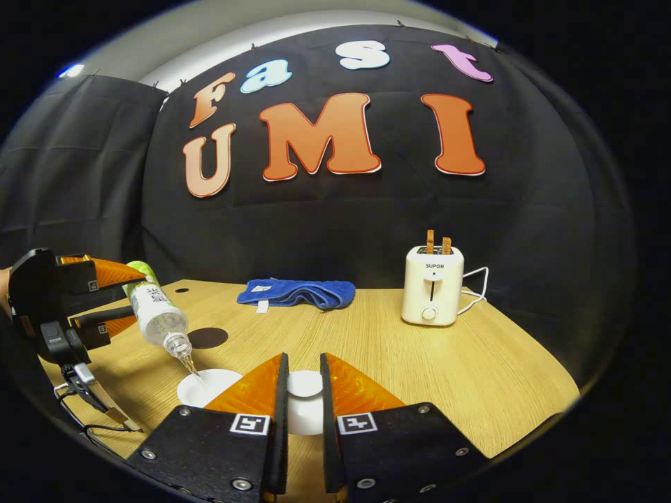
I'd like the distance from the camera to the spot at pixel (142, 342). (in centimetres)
28.2 centimetres

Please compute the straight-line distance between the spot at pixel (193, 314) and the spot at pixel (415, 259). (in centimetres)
53.5 centimetres

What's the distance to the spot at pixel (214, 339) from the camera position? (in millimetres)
346 millimetres

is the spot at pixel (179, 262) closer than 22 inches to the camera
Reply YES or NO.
NO

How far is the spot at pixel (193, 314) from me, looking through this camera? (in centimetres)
45.4 centimetres

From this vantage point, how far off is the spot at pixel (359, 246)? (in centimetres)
60.0 centimetres

